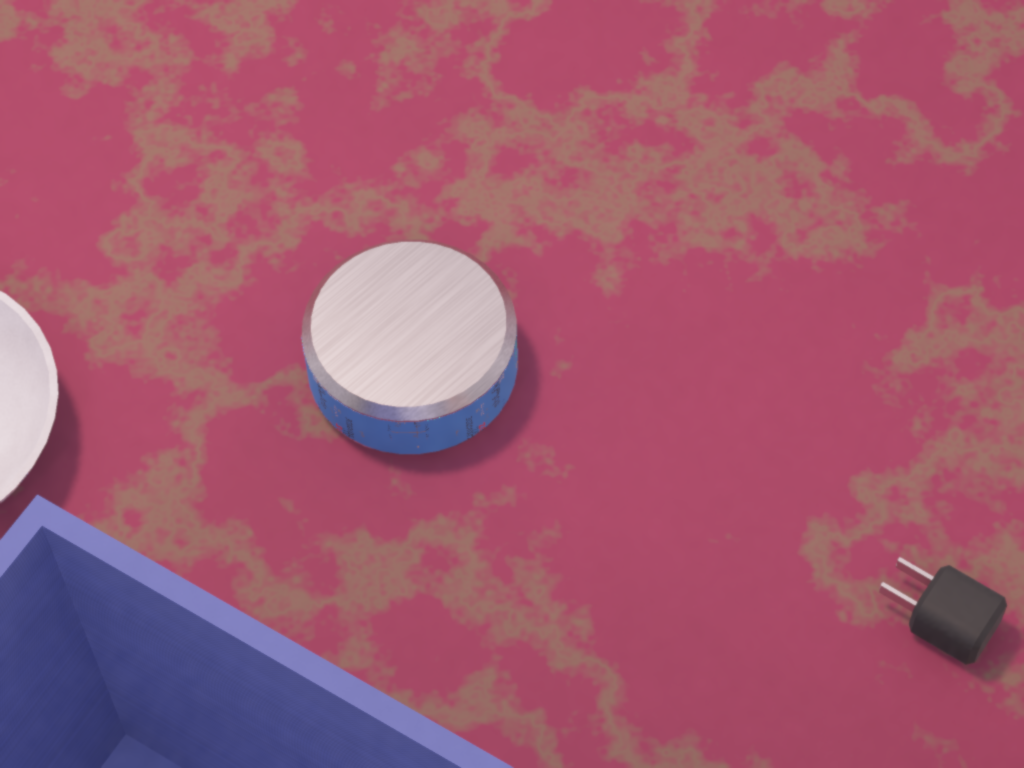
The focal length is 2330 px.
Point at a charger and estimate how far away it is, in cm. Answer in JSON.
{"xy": [951, 610], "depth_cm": 86.1}
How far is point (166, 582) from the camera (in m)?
0.707
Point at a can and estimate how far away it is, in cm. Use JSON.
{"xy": [410, 346], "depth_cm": 90.9}
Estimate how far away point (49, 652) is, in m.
0.767
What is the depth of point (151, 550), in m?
0.904
